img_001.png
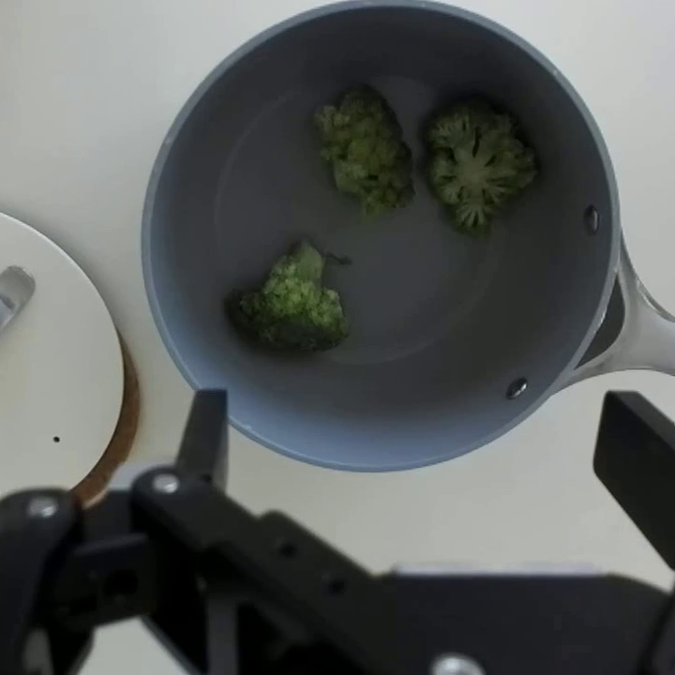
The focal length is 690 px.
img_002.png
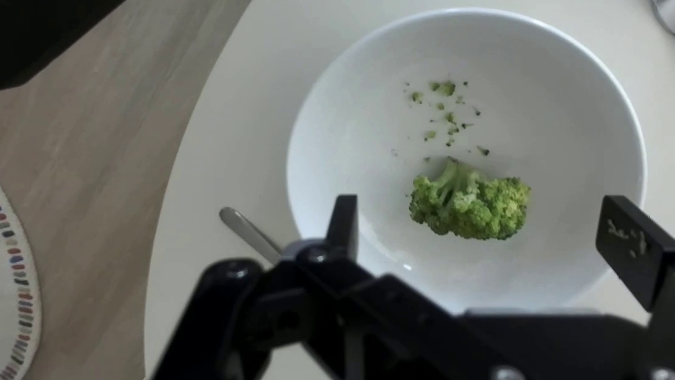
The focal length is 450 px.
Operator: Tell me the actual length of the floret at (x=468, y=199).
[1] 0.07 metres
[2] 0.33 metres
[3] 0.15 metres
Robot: 1
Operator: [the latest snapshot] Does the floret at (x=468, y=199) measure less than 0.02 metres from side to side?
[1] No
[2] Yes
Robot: 1
